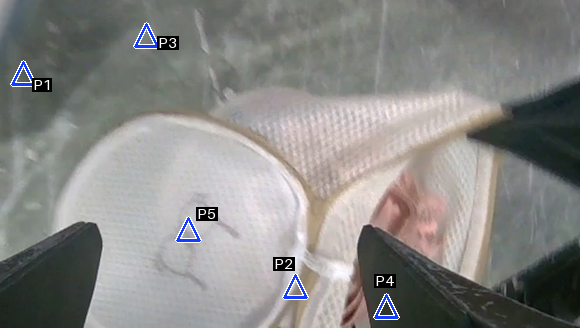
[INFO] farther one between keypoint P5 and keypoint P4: keypoint P5
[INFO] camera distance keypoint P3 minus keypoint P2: 0.060 m
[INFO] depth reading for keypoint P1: 0.299 m
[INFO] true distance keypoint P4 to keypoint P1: 0.276 m
